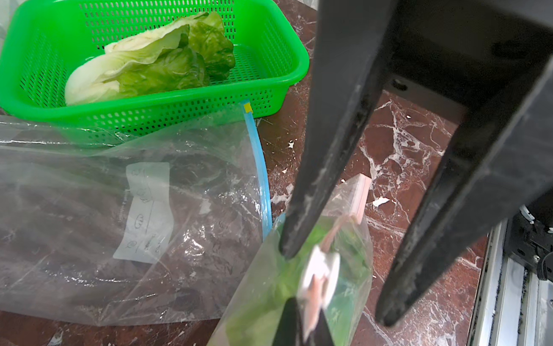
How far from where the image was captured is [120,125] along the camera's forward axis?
1.253ft

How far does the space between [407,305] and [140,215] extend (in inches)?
13.84

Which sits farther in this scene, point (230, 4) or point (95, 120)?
point (230, 4)

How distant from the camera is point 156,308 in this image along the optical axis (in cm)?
31.5

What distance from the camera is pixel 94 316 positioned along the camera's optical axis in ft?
1.014

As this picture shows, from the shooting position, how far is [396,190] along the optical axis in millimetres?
418

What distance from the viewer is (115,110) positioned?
344 mm

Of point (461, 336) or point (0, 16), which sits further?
point (0, 16)

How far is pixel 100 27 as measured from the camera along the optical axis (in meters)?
0.493

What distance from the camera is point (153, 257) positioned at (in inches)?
13.46

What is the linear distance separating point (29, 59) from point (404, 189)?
21.10 inches

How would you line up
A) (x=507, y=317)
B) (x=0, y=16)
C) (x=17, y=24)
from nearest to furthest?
(x=507, y=317) → (x=17, y=24) → (x=0, y=16)

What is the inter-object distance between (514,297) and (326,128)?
424mm

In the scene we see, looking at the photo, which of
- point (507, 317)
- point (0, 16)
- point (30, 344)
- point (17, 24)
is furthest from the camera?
point (0, 16)

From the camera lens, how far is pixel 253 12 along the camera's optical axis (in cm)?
52.9

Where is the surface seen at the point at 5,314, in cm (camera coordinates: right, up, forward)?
(-25.2, -12.2, 30.9)

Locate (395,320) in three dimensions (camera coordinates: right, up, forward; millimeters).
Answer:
(35, -40, 82)

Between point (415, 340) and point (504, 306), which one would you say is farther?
point (504, 306)

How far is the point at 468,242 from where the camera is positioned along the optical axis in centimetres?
6.9

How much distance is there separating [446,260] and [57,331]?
35.7 centimetres

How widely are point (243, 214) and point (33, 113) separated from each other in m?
0.244

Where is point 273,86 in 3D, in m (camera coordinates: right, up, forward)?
(-0.002, 0.113, 0.387)

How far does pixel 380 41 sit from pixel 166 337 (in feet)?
1.062
